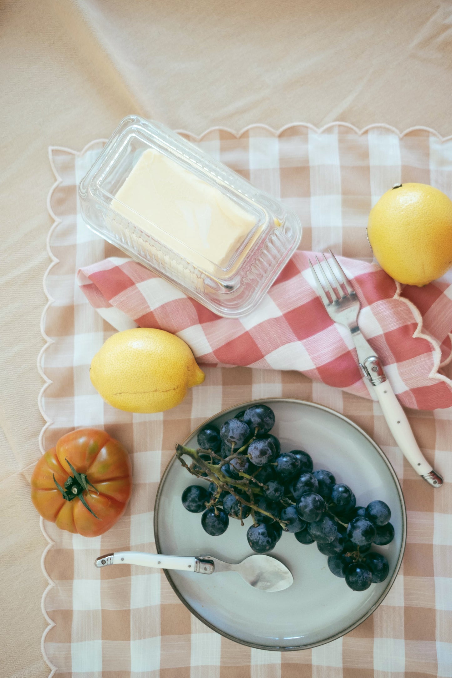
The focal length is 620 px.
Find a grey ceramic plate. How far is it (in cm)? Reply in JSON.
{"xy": [308, 567], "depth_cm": 53.1}
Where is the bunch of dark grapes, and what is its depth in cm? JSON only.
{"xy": [284, 498], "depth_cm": 50.1}
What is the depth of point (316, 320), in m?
0.526
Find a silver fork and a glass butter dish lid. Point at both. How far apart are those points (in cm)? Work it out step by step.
Silver fork: at (370, 361), depth ≈ 51.2 cm
Glass butter dish lid: at (188, 217), depth ≈ 49.3 cm
Offset in the image plane ≈ 18.9 cm
Depth offset = 51.2 - 49.3 = 1.9 cm
Total distance = sqrt(offset in the image plane^2 + depth offset^2) = sqrt(18.9^2 + 1.9^2) = 19.0 cm
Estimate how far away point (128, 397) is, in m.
0.495
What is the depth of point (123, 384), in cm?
48.9
